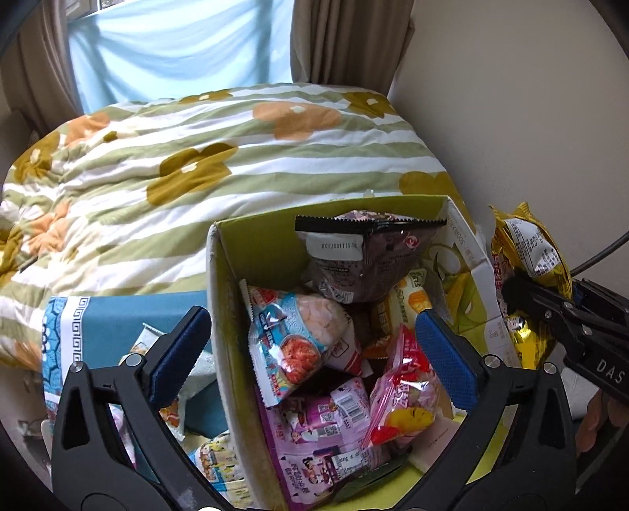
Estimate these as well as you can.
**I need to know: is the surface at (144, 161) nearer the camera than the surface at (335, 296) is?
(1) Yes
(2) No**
2

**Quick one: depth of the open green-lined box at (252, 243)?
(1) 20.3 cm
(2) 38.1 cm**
1

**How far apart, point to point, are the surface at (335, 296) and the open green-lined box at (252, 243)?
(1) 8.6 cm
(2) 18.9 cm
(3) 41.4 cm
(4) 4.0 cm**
1

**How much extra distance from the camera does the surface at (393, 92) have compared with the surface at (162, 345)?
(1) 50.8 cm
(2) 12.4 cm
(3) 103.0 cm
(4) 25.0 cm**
3

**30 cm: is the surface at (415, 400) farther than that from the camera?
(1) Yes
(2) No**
2

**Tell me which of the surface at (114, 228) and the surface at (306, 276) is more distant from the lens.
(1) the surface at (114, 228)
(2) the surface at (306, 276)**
1

